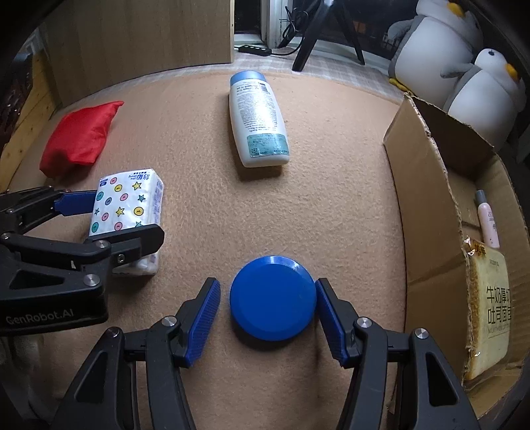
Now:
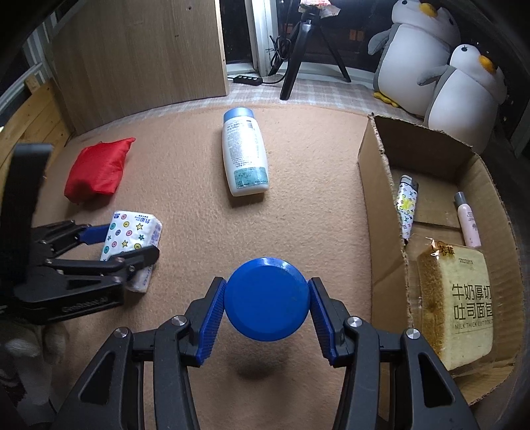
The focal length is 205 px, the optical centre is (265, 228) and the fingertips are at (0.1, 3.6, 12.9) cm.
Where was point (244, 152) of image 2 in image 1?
[260, 115]
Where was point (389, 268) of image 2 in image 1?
[438, 267]
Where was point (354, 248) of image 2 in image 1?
[387, 240]
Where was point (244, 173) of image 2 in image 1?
[261, 139]
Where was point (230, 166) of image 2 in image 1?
[242, 130]
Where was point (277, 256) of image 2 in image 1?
[299, 248]
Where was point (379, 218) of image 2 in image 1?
[418, 207]
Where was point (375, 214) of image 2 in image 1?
[411, 202]
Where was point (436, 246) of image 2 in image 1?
[472, 245]
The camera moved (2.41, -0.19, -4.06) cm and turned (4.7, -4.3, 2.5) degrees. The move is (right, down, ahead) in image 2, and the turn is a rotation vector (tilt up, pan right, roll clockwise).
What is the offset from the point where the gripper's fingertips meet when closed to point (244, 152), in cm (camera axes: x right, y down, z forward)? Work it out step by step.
In image 1: (260, 115)
Lens distortion: noticeable, but triangulation still works here
With the camera's turn undone = (260, 115) rotated by (-4.7, 4.3, -2.5) degrees = (271, 136)
Shift in x = 271 − 244 = 27 px
Pixels from centre = 271 − 265 = 6 px
Depth = (focal length × move right − pixels from centre × move ahead) ÷ shift = (205 × 2.41 − 6 × (-4.06)) ÷ 27 = (494.05 − (-24.36)) ÷ 27 = 518.41 ÷ 27 = 19.2 cm
Right of the camera ≈ -2.1 cm
Down from the camera ≈ -7.6 cm
Offset = (right, down, depth) − fingertips = (-2.1, -7.6, 19.2) − (0.1, 3.6, 12.9) = (-2.2, -11.2, 6.3) cm
Between the fingers? no
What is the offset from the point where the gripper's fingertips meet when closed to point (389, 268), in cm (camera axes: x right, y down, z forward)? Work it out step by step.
In image 1: (438, 267)
Lens distortion: too large to triangulate
Depth by eye ≈ 11.7 cm
Right of the camera ≈ 8.2 cm
Down from the camera ≈ 2.7 cm
Offset = (right, down, depth) − fingertips = (8.2, 2.7, 11.7) − (0.1, 3.6, 12.9) = (8.1, -0.9, -1.2) cm
Between the fingers? no
